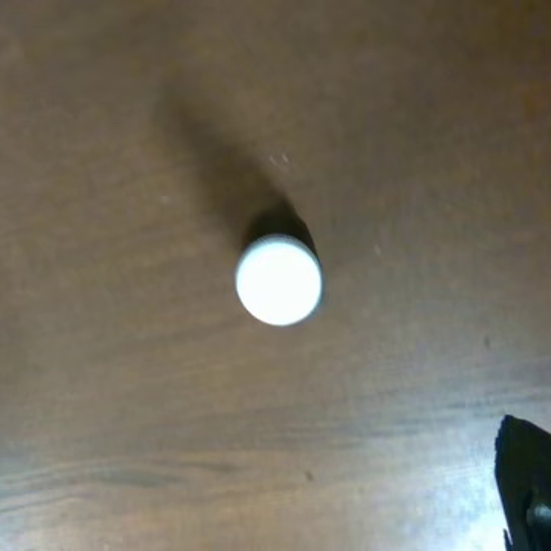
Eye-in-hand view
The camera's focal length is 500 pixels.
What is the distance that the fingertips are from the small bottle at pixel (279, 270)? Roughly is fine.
9 centimetres
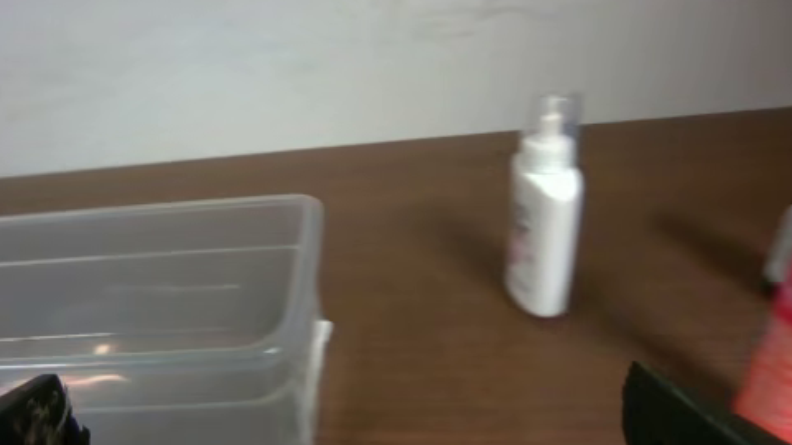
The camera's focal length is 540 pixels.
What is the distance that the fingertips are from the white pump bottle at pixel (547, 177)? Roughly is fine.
25 centimetres
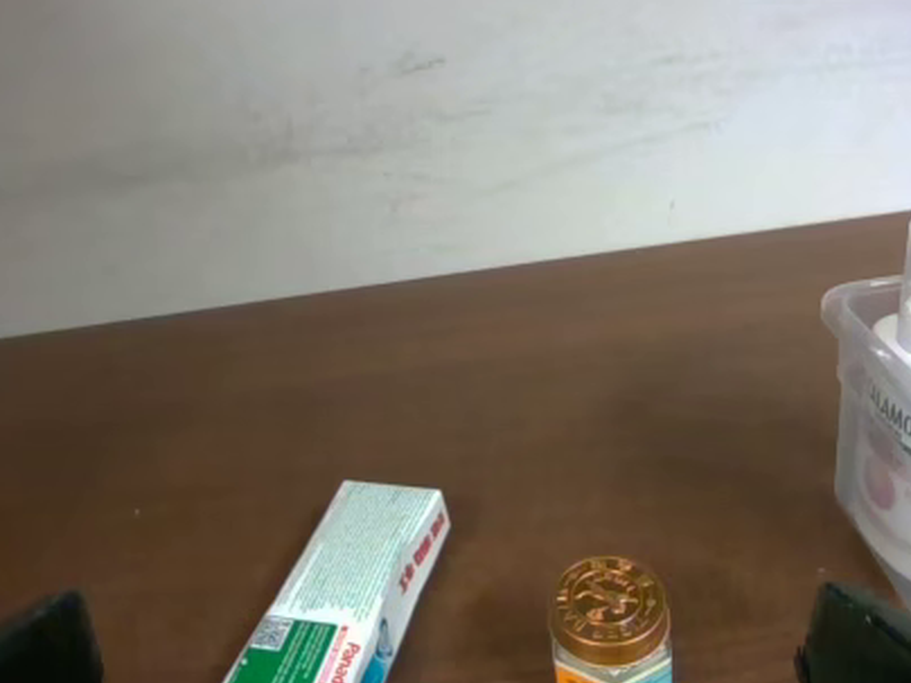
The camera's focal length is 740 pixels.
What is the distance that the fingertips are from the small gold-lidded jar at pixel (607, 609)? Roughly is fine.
16 centimetres
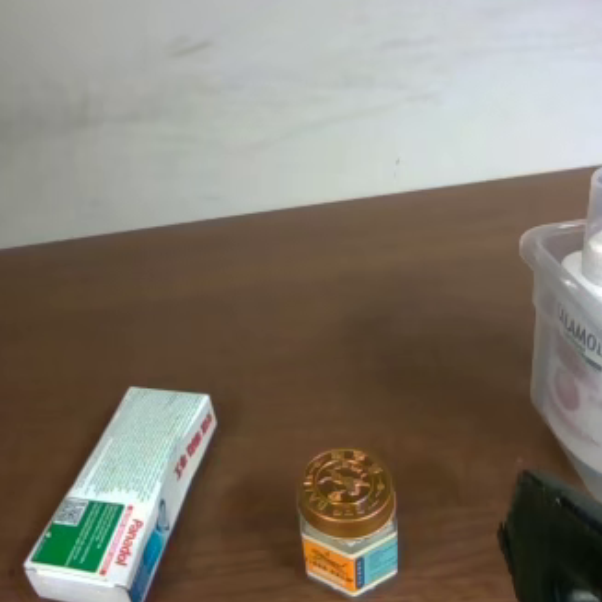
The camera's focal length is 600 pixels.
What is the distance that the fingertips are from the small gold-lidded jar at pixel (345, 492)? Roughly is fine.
16 centimetres
